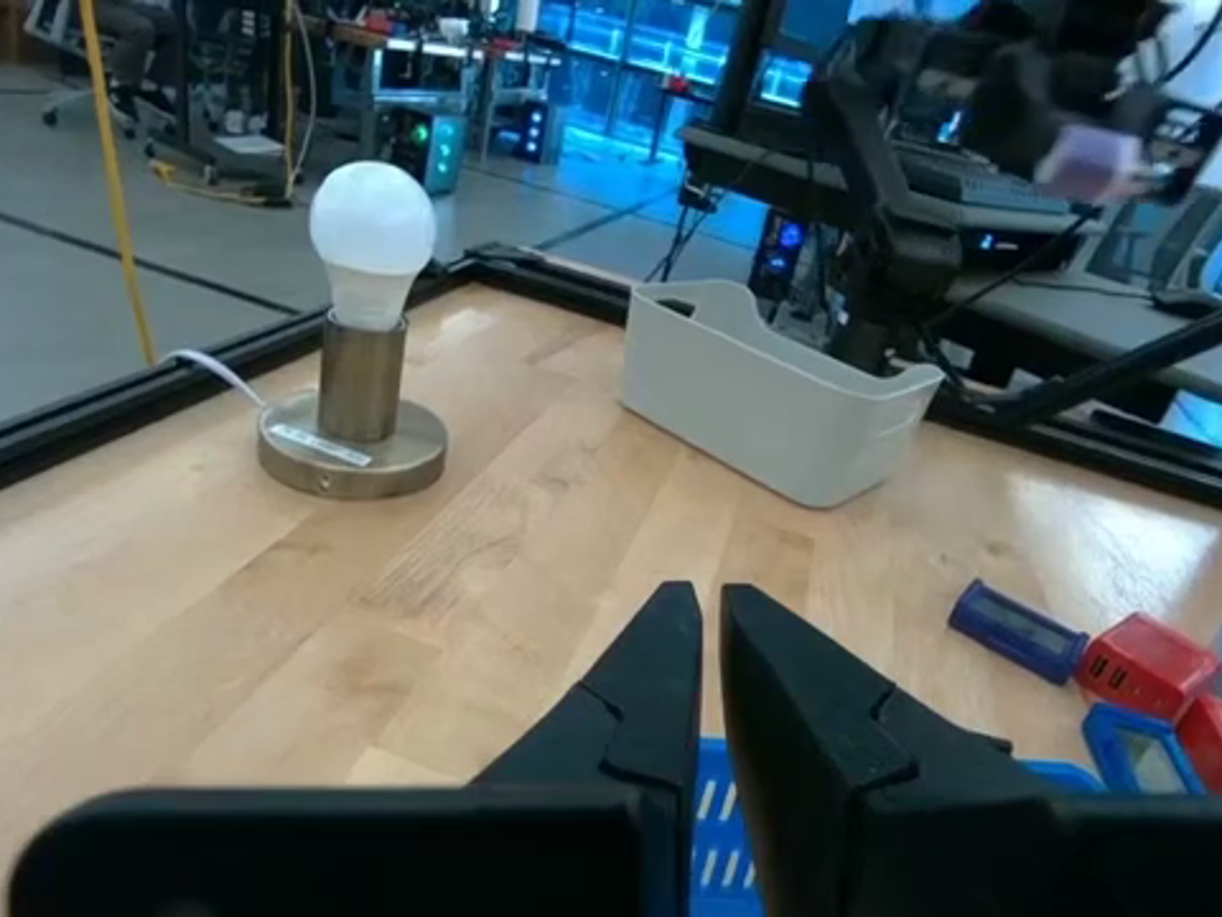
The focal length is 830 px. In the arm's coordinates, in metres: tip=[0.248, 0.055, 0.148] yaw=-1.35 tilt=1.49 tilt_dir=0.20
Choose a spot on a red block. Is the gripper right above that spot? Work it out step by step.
Red block: at (1146, 671)
Spot straight below the gripper: below the image
Gap right in the image ≈ 0.265 m
Gap up in the image ≈ 0.215 m
Image right, in the arm's axes = (cos(yaw), sin(yaw)) = (cos(-1.35), sin(-1.35)) = (0.219, -0.976)
Image up, in the arm's axes = (-sin(yaw), cos(yaw)) = (0.976, 0.219)
Move = gap right × image right + gap up × image up = 0.265 × (0.219, -0.976) + 0.215 × (0.976, 0.219) = (0.268, -0.212) m
New position = tip + move = (0.248, 0.055) + (0.268, -0.212) = (0.516, -0.157) m
Length of the move = √(0.268² + (-0.212)²) = 0.342 m
Lined up (within 0.02 m)? 0.342 ≥ 0.02, so no
